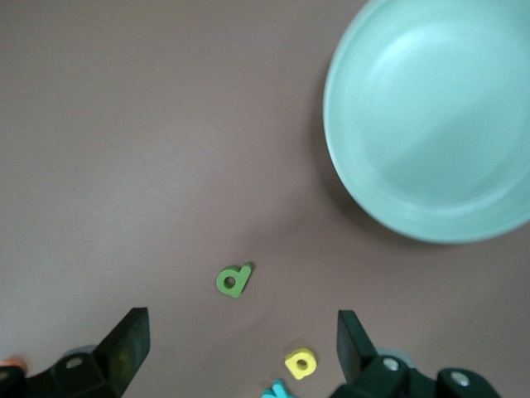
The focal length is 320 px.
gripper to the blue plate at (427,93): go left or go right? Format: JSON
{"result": "right"}
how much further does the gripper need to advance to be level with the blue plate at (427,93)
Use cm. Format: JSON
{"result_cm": 9.6}
